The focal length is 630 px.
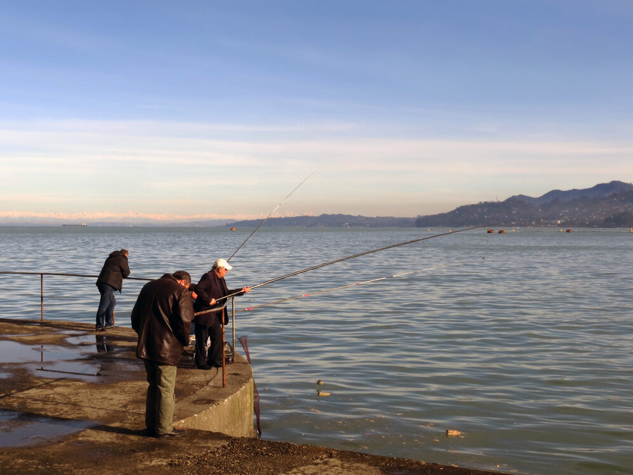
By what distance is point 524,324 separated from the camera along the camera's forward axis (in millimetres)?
17687

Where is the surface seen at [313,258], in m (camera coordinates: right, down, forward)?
(-0.27, 1.77, 52.77)

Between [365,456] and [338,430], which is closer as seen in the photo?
[365,456]

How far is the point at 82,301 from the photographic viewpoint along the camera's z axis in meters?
21.7

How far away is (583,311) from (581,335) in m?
4.80

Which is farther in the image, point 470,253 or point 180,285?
point 470,253

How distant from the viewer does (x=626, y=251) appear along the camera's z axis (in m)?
71.0

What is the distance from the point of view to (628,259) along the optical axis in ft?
176

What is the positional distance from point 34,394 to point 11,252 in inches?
2388

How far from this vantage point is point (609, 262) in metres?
49.0

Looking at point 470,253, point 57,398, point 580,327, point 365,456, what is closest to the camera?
point 365,456

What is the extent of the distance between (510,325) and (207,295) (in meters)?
11.3

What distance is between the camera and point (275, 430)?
8635 millimetres

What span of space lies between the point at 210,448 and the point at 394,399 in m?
4.90

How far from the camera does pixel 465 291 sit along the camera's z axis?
26549 mm

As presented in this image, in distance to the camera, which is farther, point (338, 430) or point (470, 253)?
point (470, 253)

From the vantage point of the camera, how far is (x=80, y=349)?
9.83 metres

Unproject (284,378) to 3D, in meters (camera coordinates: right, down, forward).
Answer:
(-0.59, 2.56, 11.41)

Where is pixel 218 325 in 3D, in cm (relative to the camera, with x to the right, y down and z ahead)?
(-134, 119, 852)

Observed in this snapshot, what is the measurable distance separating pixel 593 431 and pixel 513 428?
1.10m

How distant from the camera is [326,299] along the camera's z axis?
75.2 ft

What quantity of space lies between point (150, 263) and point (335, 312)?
93.2 ft

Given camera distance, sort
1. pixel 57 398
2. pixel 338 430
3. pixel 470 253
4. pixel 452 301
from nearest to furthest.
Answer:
1. pixel 57 398
2. pixel 338 430
3. pixel 452 301
4. pixel 470 253
